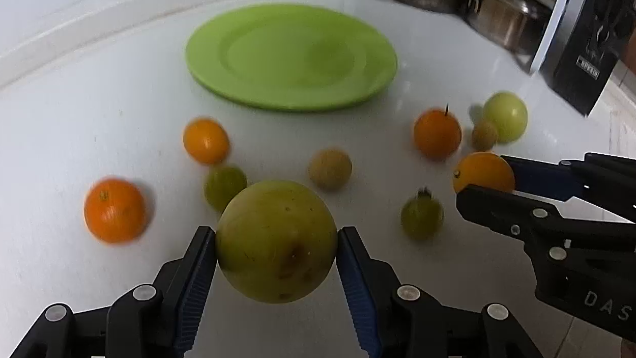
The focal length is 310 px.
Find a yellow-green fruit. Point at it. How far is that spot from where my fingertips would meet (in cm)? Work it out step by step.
Where the fingertips would meet: at (275, 235), depth ≈ 13.1 cm
Yellow-green fruit: at (275, 229), depth ≈ 10.0 cm
Ahead = object depth − fingertip depth = 10.0 − 13.1 = -3.1 cm
Right of the fingertips ≈ 0.0 cm
Down from the fingertips ≈ -1.0 cm
Straight-line distance = √(ahead² + right² + down²) = √((-3.1)² + 0.0² + (-1.0)²) = 3.3 cm
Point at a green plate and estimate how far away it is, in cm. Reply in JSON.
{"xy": [292, 57], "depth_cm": 31.6}
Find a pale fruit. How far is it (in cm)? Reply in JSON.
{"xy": [503, 108], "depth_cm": 22.7}
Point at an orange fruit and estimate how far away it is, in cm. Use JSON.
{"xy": [114, 204], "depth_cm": 16.0}
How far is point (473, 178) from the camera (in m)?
0.136
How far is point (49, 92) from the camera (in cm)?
28.8
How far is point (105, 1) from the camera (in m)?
0.346
